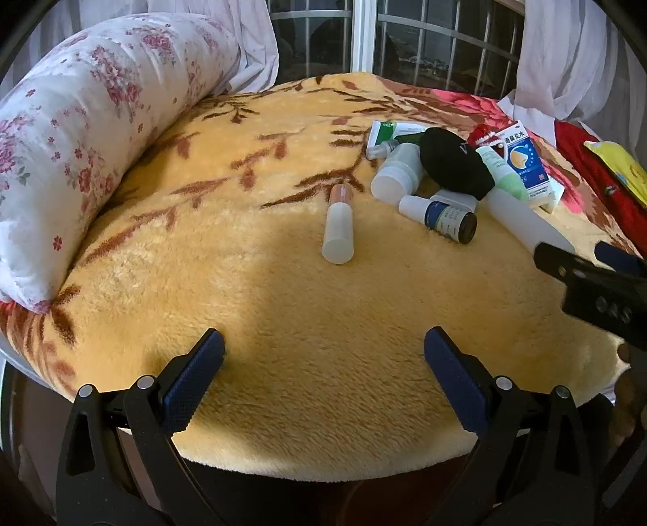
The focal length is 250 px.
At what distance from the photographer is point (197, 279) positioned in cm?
13.0

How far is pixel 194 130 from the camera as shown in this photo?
0.962 feet

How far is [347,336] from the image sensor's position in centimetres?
11.7

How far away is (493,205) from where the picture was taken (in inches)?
7.46

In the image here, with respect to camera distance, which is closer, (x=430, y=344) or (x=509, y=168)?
(x=430, y=344)

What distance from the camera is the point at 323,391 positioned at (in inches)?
3.98

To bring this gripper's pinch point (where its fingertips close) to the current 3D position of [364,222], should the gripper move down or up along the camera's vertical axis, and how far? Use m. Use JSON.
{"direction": "up", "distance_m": 0.064}

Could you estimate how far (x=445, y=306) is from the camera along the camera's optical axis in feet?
0.408

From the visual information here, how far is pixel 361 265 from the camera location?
0.145 metres

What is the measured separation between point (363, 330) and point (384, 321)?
12mm

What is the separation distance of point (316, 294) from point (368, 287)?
2.9cm

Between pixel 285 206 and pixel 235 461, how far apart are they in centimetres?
17.4

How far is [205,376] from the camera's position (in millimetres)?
85

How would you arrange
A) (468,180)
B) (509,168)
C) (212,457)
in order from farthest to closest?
1. (509,168)
2. (468,180)
3. (212,457)

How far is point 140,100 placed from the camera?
18.2 centimetres

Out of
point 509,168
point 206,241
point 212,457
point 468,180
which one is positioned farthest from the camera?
point 509,168

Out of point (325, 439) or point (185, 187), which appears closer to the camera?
point (325, 439)

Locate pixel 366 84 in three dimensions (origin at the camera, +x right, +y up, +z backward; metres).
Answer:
(0.094, 0.409, -0.456)

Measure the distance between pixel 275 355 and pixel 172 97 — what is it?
0.370 meters

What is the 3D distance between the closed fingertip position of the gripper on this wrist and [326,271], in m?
0.032

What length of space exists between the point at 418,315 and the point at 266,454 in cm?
10.3

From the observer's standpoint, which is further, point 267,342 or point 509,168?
point 509,168

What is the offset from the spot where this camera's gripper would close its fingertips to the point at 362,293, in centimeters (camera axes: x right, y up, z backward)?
(2.0, 1.9, -0.1)

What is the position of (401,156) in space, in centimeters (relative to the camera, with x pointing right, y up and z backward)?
(7.2, 10.0, -21.0)

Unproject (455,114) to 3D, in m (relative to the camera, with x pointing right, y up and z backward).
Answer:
(0.285, 0.327, -0.420)

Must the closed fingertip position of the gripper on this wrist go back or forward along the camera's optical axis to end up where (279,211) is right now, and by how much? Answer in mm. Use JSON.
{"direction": "forward", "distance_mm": 52}

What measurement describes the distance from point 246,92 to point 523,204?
57.0cm
